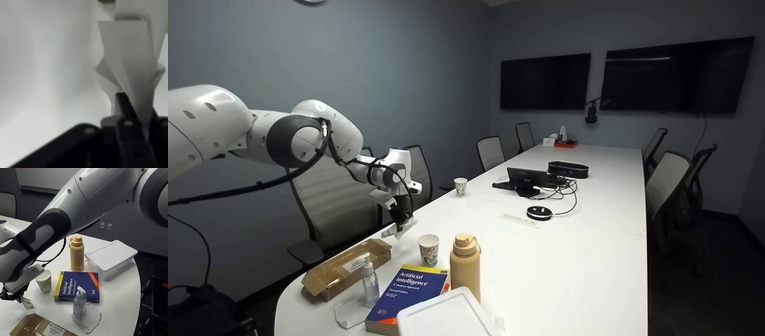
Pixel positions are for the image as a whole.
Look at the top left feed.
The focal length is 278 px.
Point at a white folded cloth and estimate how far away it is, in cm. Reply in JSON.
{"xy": [132, 50], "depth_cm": 15.3}
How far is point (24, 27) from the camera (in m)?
0.250
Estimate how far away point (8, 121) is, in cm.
27.9
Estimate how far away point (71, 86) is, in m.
0.272
